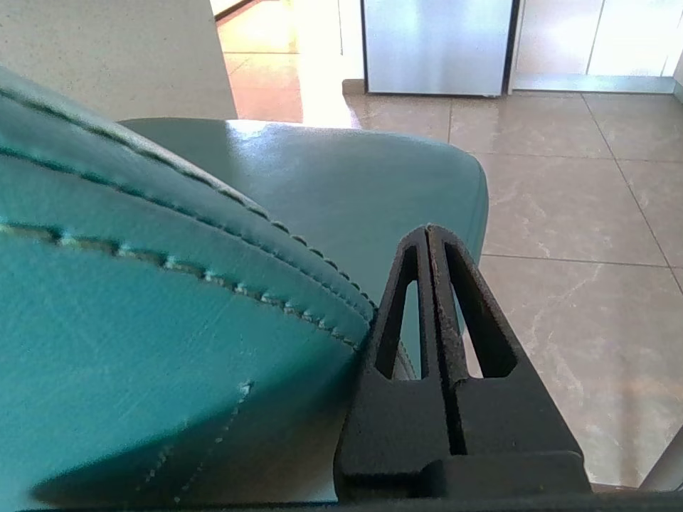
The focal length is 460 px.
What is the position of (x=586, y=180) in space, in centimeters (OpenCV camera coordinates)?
(86.7, -26.5, 153.8)

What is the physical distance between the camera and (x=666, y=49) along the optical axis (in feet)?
5.972

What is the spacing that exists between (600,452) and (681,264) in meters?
0.685

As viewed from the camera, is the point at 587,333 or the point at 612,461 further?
the point at 587,333

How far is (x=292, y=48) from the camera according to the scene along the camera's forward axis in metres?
2.881

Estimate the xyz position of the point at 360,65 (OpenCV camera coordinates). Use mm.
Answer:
(99, -945, 2278)

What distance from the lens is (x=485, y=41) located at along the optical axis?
1.946 meters

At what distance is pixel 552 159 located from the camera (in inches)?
65.34

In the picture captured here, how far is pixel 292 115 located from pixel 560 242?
1.352 metres

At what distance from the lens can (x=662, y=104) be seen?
1951mm

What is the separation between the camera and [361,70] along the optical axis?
7.544ft

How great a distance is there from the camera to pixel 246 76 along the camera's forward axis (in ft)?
8.610

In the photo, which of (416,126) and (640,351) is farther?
(416,126)

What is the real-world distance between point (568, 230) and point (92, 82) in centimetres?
124.2

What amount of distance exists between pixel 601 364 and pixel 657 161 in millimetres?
1050

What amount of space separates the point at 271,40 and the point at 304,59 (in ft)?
1.075

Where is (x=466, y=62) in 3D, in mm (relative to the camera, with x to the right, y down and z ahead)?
(567, -877, 2024)

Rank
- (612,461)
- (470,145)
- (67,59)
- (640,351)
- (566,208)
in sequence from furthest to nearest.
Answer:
(470,145)
(566,208)
(640,351)
(612,461)
(67,59)

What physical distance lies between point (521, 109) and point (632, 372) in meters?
1.471

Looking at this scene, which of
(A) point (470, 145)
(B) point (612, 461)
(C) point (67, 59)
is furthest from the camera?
(A) point (470, 145)

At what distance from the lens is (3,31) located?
552mm

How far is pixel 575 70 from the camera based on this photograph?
2.023m

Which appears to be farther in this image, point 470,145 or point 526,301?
point 470,145
